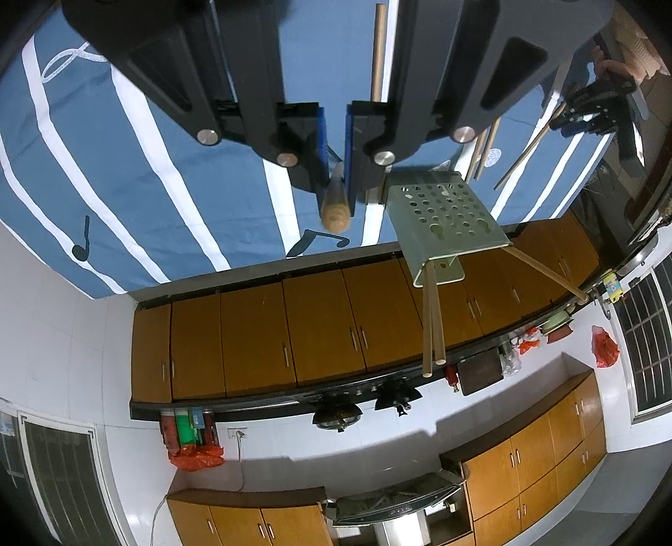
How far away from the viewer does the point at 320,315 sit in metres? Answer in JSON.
{"result_m": 1.47}

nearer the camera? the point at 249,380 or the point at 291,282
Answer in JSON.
{"result": "point at 249,380"}

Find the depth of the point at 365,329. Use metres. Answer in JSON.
{"result_m": 1.42}

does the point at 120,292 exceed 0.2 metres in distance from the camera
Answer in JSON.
{"result": true}

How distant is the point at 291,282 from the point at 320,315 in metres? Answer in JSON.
{"result_m": 0.29}

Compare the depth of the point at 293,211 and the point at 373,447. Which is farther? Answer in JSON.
{"result": "point at 373,447"}

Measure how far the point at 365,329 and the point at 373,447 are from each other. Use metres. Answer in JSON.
{"result_m": 0.95}

